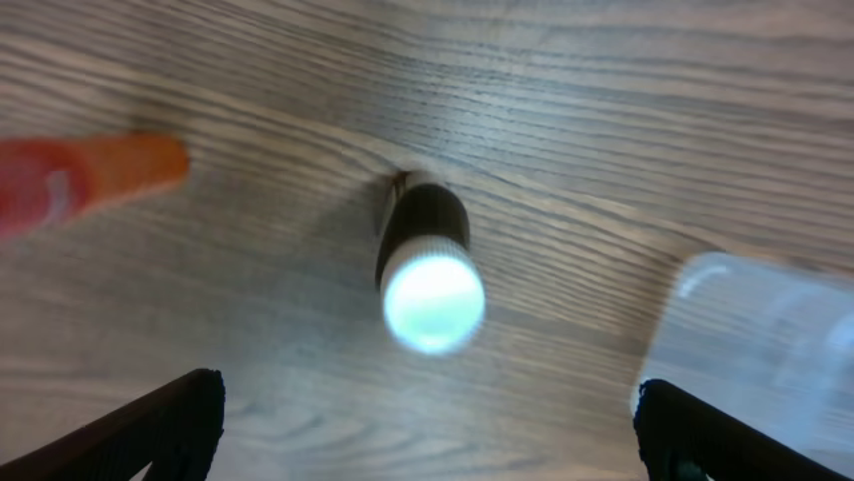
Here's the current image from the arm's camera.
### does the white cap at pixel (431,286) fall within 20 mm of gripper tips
no

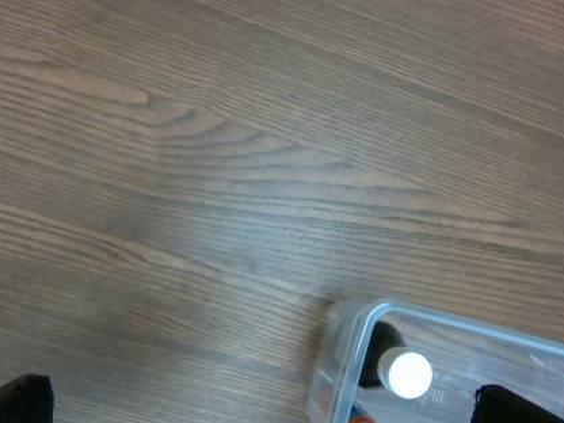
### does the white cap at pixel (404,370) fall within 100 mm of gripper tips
no

